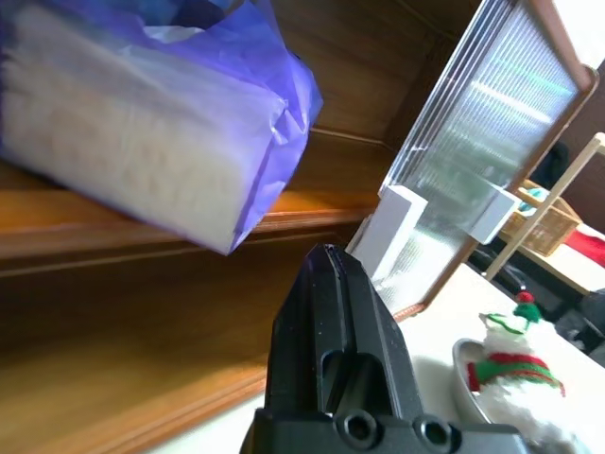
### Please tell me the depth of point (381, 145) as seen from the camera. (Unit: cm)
Around 51.9 cm.

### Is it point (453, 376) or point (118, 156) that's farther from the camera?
Point (453, 376) is deeper.

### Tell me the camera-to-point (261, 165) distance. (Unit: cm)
Roughly 15.4 cm.

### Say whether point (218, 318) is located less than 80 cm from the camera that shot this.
yes

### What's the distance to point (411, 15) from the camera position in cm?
It's 41.9 cm away.

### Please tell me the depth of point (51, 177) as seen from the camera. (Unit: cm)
Point (51, 177) sits about 15.1 cm away.

